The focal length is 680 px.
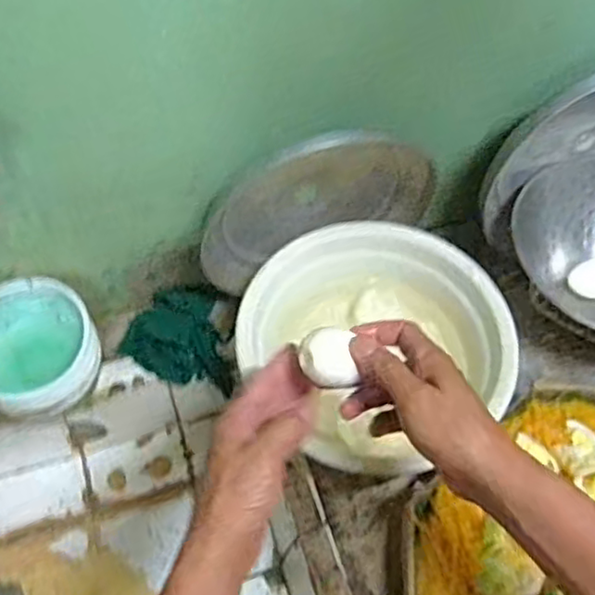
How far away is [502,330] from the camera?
2.123 ft

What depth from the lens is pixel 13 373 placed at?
24.27 inches

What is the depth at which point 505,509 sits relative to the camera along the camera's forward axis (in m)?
0.416

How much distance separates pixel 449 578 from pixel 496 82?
0.441 m

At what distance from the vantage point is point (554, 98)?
0.663 meters

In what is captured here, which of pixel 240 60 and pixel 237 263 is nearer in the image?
pixel 240 60

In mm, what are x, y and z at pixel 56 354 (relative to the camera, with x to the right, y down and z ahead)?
(-221, 52, 632)

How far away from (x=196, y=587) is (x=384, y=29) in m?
0.429

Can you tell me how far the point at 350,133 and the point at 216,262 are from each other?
6.95 inches

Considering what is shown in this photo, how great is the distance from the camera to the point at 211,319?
0.743 m

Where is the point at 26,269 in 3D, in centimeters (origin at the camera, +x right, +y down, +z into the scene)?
(-25.2, -2.6, 63.8)

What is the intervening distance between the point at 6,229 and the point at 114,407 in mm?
259

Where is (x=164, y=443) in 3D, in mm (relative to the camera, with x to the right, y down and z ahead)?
(-149, 164, 774)

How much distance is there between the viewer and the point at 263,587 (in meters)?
0.697

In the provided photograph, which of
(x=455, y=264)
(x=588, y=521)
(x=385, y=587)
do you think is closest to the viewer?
(x=588, y=521)

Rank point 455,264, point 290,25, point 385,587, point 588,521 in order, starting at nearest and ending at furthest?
point 588,521
point 290,25
point 385,587
point 455,264

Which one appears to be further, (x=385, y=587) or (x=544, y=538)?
(x=385, y=587)

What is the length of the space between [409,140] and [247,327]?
230mm

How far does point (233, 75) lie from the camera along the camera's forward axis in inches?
20.89

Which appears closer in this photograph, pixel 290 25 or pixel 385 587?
pixel 290 25

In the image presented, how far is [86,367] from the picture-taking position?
641 mm

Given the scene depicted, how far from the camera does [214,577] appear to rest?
409mm

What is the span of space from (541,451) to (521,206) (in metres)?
0.261
